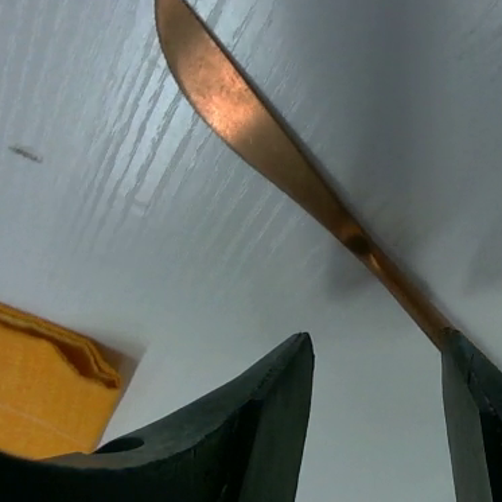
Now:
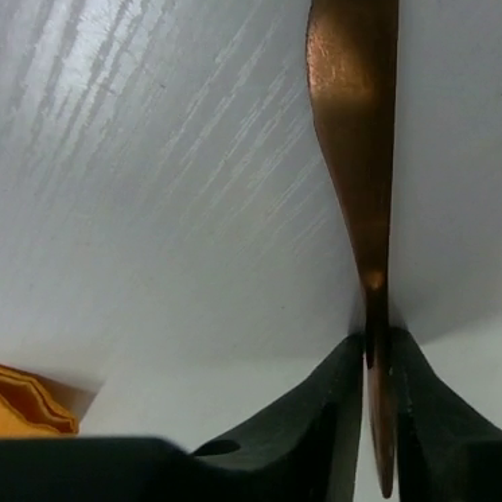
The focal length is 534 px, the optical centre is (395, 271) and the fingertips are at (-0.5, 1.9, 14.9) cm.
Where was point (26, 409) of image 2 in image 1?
[80, 365]
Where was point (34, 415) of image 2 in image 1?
[86, 370]
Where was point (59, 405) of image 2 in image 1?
[108, 365]
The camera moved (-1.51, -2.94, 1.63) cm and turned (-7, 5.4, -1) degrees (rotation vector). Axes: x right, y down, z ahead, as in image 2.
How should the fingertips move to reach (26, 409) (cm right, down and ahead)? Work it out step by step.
Same point in image 1: (80, 365)
Lens distortion: small
Without the rotation = (80, 365) rotated by (7, -5.4, 1) degrees = (12, 296)
Parallax in y = 296 - 409 = -113 px
Pixels from centre = 296 - 271 = 25 px
Depth = (focal length * move down - pixels from centre * move ahead) / parallax = (534 * (-2.94) - 25 * 1.63) / (-113) = (-1569.96 - 40.75) / (-113) = -1610.71 / (-113) = 14.3 cm
Right of the camera: about -10.1 cm
Down from the camera: about 3.7 cm
From the fingertips = (right, down, depth) - fingertips = (-10.1, 3.7, 14.3) - (-0.5, 1.9, 14.9) = (-9.6, 1.8, -0.6) cm
Is that point where the fingertips would close? no
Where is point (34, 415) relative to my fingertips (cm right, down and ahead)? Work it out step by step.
Same point in image 1: (86, 370)
Lens distortion: small
Without the rotation = (86, 370) rotated by (7, -5.4, 1) degrees = (19, 302)
Parallax in y = 302 - 415 = -113 px
Pixels from centre = 302 - 271 = 31 px
Depth = (focal length * move down - pixels from centre * move ahead) / parallax = (534 * (-2.94) - 31 * 1.63) / (-113) = (-1569.96 - 50.53) / (-113) = -1620.49 / (-113) = 14.3 cm
Right of the camera = (x - centre x) * depth / focal length = (34 - 395) * 14.3 / 534 = -9.7 cm
Down from the camera = (y - centre y) * depth / focal length = (415 - 271) * 14.3 / 534 = 3.9 cm
From the fingertips = (right, down, depth) - fingertips = (-9.7, 3.9, 14.3) - (-0.5, 1.9, 14.9) = (-9.2, 2.0, -0.6) cm
Is that point where the fingertips would close? no
